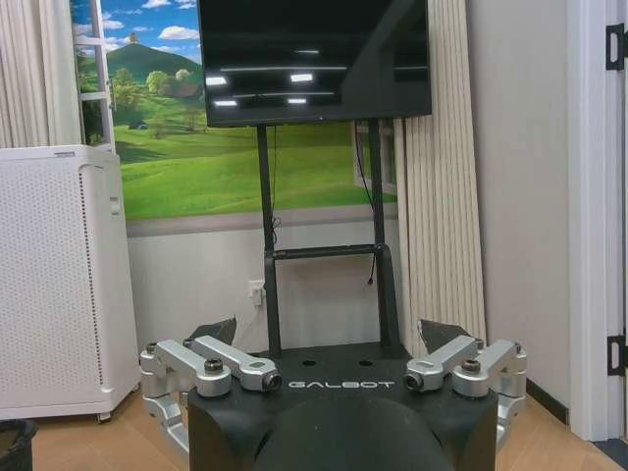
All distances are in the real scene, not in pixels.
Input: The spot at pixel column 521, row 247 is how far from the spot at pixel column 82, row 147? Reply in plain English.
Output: The vector from the spot at pixel column 82, row 147 to the spot at pixel column 521, row 247 has a length of 66.3 inches.
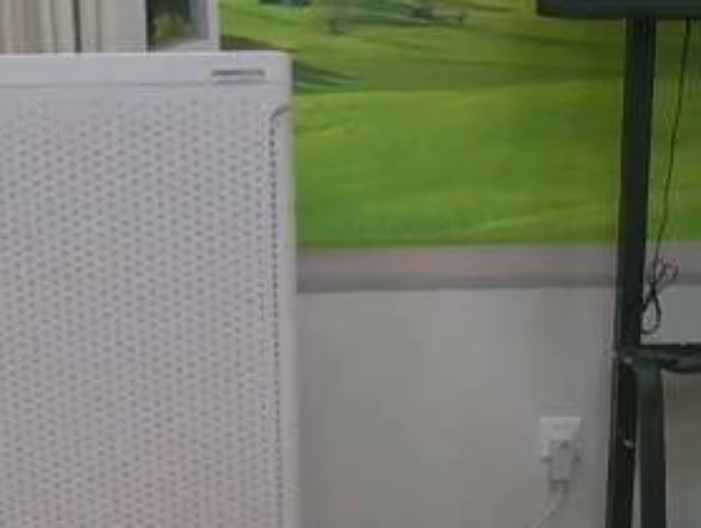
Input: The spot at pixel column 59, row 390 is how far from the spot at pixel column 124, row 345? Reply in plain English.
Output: The vector from the spot at pixel column 124, row 345 to the spot at pixel column 59, row 390 has a length of 4.6 inches.
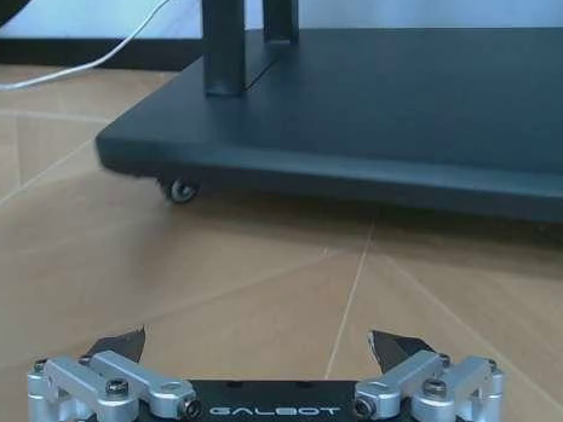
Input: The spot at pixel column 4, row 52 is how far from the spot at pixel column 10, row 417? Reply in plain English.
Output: The vector from the spot at pixel column 10, row 417 to the spot at pixel column 4, row 52 has a length of 36.4 inches.
